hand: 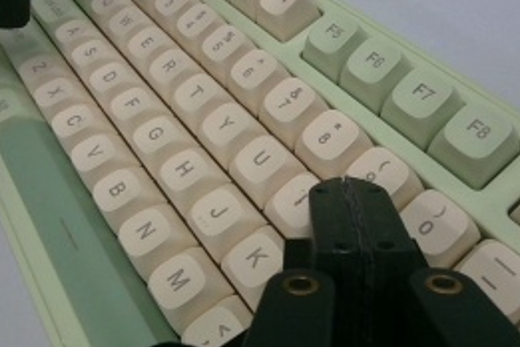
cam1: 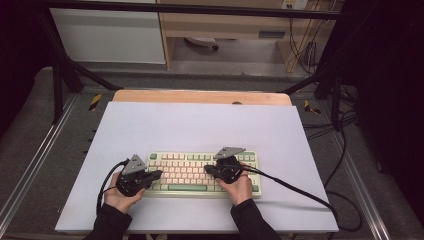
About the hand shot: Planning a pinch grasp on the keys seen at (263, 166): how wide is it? 0.017m
